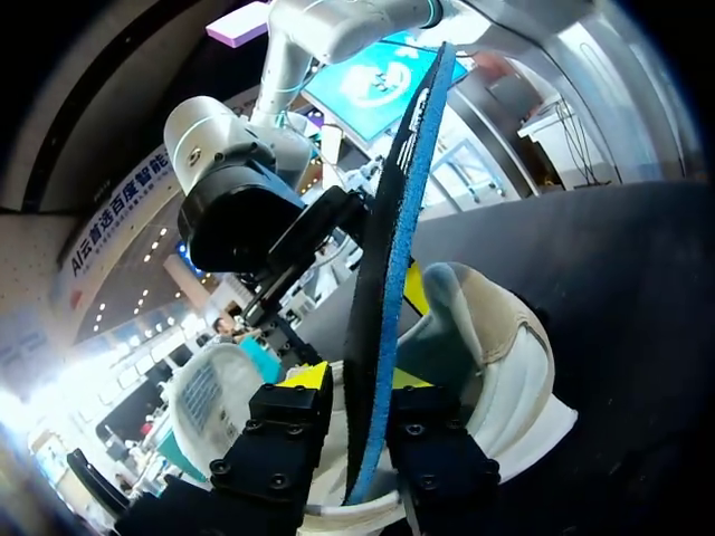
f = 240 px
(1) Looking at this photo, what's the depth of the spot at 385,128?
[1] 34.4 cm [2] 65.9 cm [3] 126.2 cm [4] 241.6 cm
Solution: [3] 126.2 cm
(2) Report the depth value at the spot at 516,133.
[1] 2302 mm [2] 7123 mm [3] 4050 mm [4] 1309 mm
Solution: [4] 1309 mm
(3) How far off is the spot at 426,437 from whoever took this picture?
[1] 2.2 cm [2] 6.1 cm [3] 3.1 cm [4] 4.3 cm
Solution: [2] 6.1 cm
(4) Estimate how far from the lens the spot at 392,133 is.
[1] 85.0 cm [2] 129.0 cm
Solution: [2] 129.0 cm
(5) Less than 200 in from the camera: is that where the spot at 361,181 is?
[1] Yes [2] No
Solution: [1] Yes
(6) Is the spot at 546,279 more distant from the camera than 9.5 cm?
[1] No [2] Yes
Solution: [2] Yes
